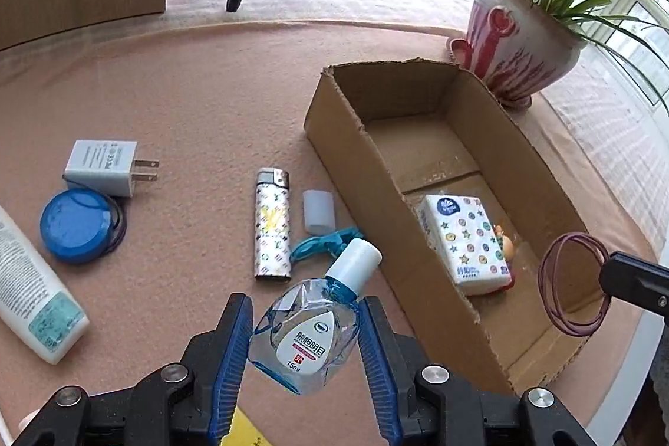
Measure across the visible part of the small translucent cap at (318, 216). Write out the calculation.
Actual span ≈ 3.4 cm
Opposite edges: (316, 189), (321, 236)
Span in pixels = √((321 − 316)² + (236 − 189)²) = 47 px
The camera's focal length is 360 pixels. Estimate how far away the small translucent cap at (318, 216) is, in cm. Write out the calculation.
Distance from the camera = focal length × actual span ÷ span in pixels = 360 × 3.4 ÷ 47 = 26.0 cm
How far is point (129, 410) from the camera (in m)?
0.061
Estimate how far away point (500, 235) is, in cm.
25.2
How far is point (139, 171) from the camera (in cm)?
23.3
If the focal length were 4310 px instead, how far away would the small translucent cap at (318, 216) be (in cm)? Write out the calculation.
Distance from the camera = focal length × actual span ÷ span in pixels = 4310 × 3.4 ÷ 47 = 311.8 cm
